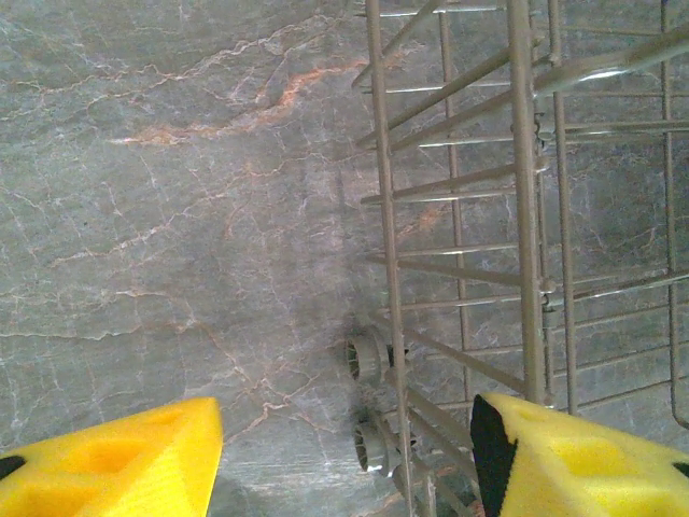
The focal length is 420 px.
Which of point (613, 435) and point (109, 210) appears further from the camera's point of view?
point (109, 210)

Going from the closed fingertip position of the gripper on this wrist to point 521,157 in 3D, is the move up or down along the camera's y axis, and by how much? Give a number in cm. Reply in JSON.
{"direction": "up", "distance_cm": 5.9}

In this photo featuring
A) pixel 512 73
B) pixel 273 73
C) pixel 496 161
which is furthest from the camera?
pixel 496 161

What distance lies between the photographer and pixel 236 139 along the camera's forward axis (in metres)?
0.235

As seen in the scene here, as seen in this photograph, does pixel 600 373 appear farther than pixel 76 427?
Yes

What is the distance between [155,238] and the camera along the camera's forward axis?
0.225 m

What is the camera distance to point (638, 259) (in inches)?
12.82

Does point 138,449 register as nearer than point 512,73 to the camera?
Yes

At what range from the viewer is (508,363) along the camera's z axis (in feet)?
0.964

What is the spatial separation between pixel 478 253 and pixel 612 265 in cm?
11.9

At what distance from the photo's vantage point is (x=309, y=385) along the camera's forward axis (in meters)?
0.253

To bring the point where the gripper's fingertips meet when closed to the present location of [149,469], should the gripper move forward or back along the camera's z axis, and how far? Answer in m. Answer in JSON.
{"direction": "back", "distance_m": 0.030}

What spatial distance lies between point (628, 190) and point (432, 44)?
189 millimetres

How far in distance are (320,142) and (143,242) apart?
113 mm

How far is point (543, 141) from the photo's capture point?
294mm

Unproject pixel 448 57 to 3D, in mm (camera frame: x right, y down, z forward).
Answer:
(69, -128, 268)

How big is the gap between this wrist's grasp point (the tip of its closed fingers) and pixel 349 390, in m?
0.173

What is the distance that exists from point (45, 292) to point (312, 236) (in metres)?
0.141

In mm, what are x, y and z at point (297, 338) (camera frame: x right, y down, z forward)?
(-25, 47, 250)

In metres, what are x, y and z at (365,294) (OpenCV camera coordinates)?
(0.016, 0.022, 0.261)

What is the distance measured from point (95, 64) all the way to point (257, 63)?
0.083 m

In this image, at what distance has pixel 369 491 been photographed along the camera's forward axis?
0.267 meters

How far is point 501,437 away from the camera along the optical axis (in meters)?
0.077

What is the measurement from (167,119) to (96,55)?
0.146 feet

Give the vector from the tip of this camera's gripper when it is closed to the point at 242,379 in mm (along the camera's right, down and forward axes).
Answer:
(-56, 34, 148)

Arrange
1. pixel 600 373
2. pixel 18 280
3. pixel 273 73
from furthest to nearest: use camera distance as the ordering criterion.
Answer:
pixel 600 373
pixel 273 73
pixel 18 280

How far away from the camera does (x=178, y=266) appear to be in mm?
229
